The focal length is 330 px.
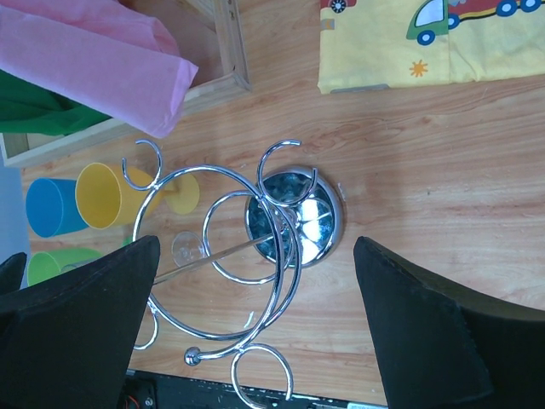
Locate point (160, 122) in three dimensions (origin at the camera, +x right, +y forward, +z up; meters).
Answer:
(-0.120, 0.362, 0.088)

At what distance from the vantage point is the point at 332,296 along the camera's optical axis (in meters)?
0.468

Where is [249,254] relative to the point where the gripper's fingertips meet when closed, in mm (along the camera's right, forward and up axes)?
(-26, 371, -62)

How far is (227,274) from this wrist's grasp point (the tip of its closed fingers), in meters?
0.214

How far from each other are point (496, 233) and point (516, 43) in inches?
8.30

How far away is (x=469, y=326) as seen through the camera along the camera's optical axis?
0.215ft

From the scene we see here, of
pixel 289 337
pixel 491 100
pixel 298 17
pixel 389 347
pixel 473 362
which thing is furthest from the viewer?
pixel 289 337

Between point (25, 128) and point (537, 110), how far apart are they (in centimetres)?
72.0

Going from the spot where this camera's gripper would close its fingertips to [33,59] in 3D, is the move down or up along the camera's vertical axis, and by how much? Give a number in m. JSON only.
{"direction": "up", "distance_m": 0.122}

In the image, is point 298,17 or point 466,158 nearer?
point 466,158

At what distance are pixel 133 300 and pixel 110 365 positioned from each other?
0.076ft

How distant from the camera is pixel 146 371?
0.628 m

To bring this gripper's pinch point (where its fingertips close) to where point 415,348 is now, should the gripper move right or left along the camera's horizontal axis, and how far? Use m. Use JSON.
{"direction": "right", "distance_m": 0.046}

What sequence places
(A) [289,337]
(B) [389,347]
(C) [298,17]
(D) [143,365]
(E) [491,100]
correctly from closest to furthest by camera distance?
(B) [389,347], (E) [491,100], (C) [298,17], (A) [289,337], (D) [143,365]

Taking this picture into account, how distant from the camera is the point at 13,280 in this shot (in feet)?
1.175

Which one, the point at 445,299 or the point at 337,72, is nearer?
the point at 445,299

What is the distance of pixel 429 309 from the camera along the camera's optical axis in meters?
0.082

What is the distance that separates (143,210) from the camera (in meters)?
0.288

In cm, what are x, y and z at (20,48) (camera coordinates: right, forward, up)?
(-17.0, 22.4, 10.5)

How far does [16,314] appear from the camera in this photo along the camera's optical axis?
0.067m

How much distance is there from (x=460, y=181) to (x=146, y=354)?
1.983 ft

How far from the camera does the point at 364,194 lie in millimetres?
443

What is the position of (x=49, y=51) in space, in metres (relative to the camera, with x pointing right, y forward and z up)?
(-0.160, 0.239, 0.110)

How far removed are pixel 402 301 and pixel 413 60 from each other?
0.378 meters

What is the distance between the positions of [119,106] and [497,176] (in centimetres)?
41.6

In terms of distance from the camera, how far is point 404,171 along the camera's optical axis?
420mm
